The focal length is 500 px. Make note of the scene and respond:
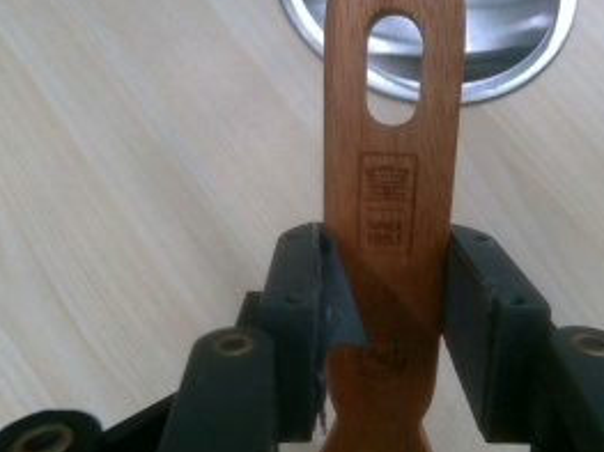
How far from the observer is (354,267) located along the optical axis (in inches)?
3.69

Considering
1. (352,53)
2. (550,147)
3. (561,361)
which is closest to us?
(561,361)

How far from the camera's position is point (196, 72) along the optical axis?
0.215m

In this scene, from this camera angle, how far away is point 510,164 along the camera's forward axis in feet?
0.702

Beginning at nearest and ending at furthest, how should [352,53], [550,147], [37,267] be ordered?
[352,53]
[37,267]
[550,147]

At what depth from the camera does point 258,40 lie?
0.724 feet

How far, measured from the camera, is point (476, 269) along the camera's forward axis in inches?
3.15

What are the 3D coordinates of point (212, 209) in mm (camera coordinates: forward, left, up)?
(202, 35, 6)

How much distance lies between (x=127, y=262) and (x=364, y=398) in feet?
0.418

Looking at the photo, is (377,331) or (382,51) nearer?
(377,331)

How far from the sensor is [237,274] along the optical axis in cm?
19.7

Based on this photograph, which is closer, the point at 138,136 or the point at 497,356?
the point at 497,356

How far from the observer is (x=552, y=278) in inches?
7.99

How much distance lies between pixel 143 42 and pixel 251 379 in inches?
7.60

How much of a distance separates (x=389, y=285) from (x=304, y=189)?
0.380 ft

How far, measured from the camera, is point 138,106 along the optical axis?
0.211 metres

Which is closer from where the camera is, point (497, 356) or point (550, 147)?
point (497, 356)

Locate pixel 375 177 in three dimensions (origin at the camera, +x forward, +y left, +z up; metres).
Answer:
(0.090, -0.013, 0.009)

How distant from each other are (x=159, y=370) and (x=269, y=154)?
0.094 meters

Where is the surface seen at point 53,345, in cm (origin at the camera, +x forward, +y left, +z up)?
(18.7, 9.0, -4.4)

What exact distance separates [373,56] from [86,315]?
0.519 ft

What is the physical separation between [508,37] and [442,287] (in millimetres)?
177

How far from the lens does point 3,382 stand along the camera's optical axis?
7.23 inches
